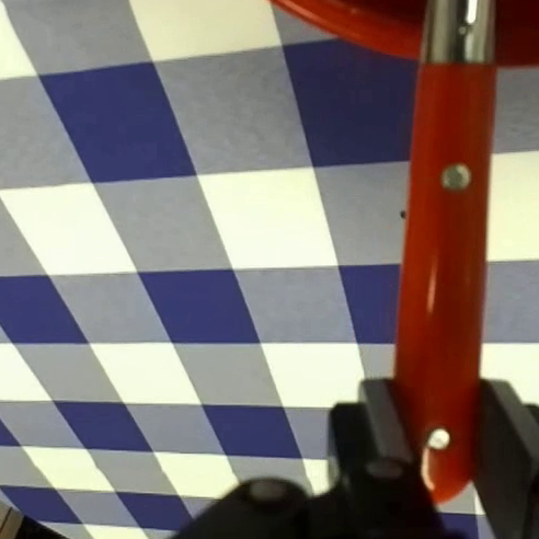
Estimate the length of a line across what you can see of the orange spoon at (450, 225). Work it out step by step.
Real size ≈ 1.6 cm
Edge pixels: (404, 223), (488, 228)
Size in the image = √((488 - 404)² + (228 - 223)²) = 84 px
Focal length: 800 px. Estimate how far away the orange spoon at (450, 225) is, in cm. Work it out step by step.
Depth = focal length × real size / size in the image = 800 × 1.6 / 84 = 15.2 cm
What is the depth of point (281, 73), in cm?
23.9
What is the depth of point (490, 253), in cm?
27.5
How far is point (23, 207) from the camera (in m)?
0.31
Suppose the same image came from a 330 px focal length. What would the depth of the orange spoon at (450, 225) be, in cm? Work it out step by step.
Depth = focal length × real size / size in the image = 330 × 1.6 / 84 = 6.3 cm
